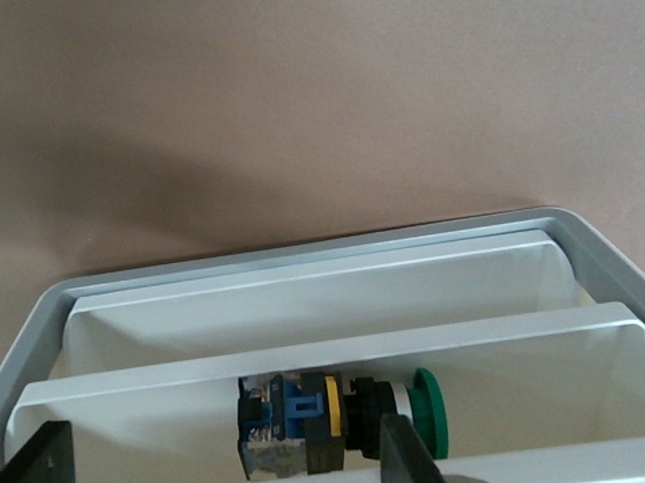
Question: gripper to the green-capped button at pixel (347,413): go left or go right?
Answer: right

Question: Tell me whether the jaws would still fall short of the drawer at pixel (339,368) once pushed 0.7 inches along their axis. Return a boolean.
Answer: true

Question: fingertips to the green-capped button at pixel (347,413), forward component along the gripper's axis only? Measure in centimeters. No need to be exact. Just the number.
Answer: 3

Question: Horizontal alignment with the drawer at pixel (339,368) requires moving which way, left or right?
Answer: right

